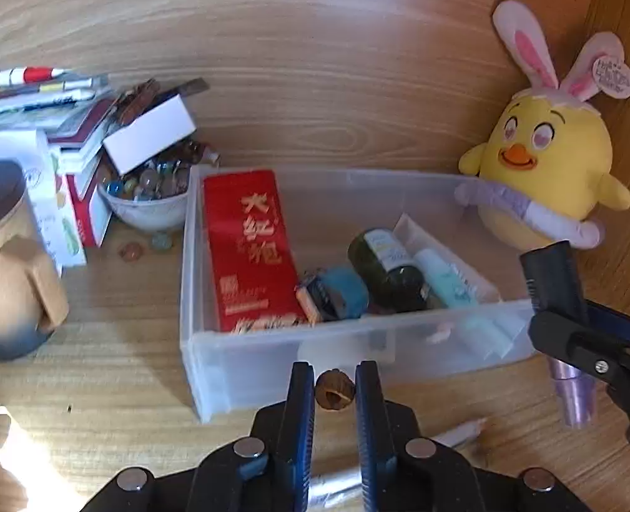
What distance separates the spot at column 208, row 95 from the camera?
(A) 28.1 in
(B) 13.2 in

(B)

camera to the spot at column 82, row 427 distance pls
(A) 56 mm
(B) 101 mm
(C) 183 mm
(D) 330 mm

(C)

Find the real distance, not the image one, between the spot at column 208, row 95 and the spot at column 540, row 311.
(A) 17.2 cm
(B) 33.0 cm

(B)

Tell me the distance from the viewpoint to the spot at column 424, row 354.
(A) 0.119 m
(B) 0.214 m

(B)

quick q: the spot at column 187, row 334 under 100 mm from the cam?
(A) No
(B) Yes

(A)

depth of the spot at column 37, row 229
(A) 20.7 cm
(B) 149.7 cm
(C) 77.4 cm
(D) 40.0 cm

(A)

